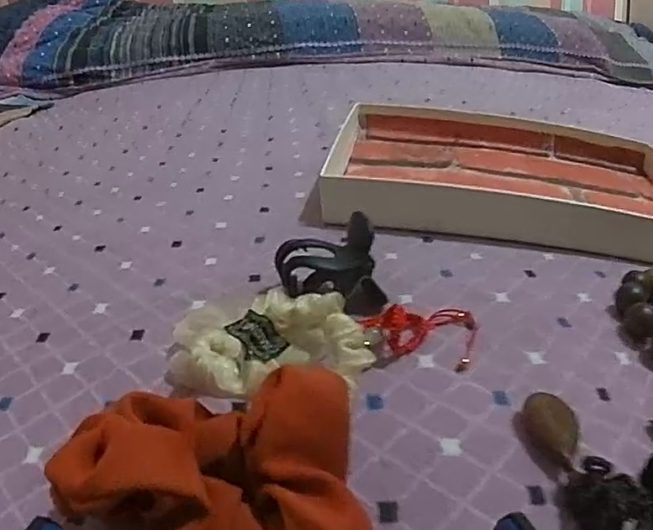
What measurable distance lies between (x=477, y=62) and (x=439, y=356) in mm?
1044

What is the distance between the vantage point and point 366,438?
0.597ft

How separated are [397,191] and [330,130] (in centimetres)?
26.1

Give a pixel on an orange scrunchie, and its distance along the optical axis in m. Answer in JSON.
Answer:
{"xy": [223, 495], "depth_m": 0.117}

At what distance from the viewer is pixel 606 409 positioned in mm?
197

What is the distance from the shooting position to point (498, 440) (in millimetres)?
180

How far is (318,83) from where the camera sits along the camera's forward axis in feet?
2.759

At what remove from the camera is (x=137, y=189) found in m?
0.434

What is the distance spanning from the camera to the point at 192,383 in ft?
0.656

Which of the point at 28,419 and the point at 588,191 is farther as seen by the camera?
the point at 588,191

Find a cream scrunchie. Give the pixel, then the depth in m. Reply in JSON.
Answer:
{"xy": [265, 343], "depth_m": 0.210}

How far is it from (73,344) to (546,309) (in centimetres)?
24.5

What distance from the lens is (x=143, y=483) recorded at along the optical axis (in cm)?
10.0

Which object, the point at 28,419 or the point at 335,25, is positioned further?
the point at 335,25

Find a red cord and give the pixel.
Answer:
(421,327)

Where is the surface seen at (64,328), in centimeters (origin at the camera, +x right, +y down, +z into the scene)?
(-13.5, 2.9, 24.3)

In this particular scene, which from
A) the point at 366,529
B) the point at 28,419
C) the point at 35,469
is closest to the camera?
the point at 366,529

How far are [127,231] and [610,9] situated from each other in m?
2.029

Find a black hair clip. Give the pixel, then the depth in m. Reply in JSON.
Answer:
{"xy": [329, 259], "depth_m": 0.235}

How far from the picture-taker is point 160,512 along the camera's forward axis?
0.108 metres

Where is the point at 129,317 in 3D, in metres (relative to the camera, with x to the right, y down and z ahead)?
(-0.101, 0.025, 0.252)
